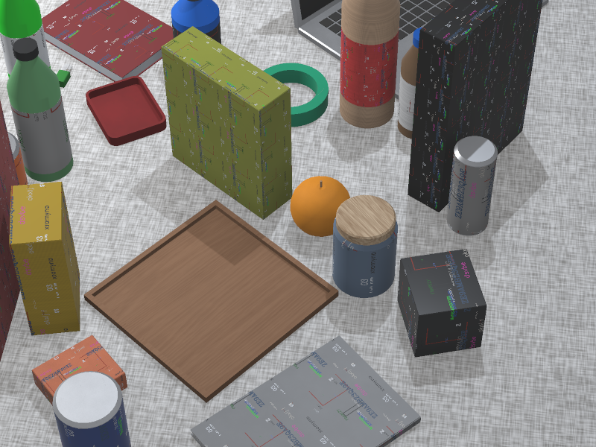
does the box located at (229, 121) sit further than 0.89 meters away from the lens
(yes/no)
Yes.
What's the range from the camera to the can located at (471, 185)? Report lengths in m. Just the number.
1.70
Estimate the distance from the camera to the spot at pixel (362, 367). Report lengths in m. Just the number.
1.63
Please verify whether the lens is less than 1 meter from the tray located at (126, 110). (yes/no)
No.
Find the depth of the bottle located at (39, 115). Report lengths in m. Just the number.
1.76
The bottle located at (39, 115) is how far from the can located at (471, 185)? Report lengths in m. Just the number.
0.55
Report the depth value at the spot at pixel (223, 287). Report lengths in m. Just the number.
1.72
